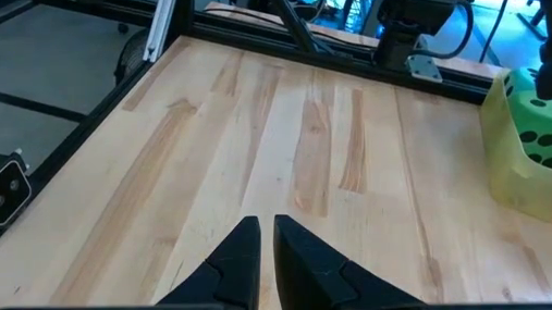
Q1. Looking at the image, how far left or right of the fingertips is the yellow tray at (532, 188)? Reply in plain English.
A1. Measured sideways from the fingers, the position of the yellow tray at (532, 188) is 30.9 centimeters right.

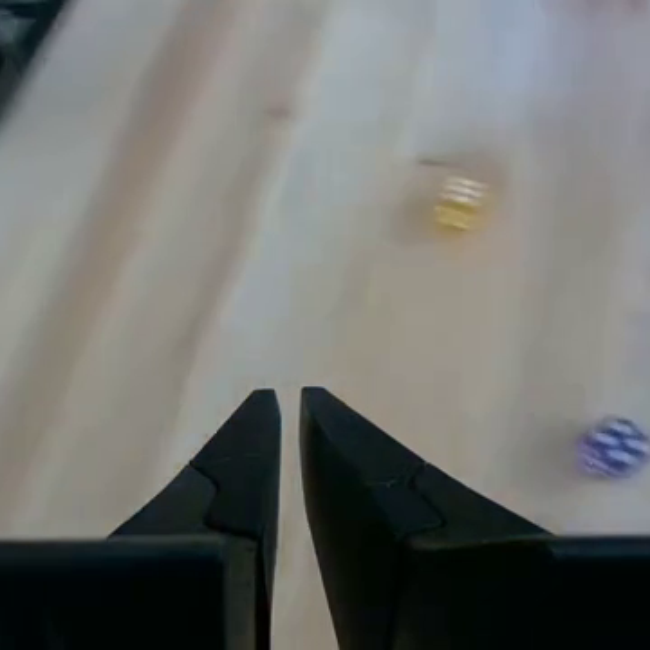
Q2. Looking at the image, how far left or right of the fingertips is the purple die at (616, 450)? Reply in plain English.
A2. Measured sideways from the fingers, the position of the purple die at (616, 450) is 9.7 centimeters right.

